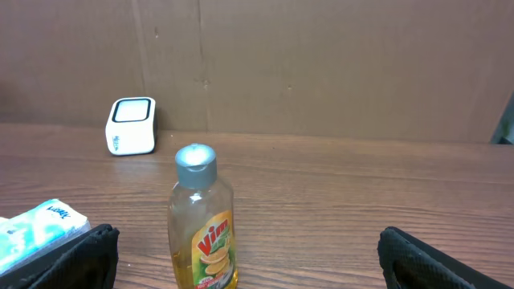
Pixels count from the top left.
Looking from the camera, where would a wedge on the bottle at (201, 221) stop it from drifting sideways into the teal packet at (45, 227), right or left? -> Left.
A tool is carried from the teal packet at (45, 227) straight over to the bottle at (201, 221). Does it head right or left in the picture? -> Right.
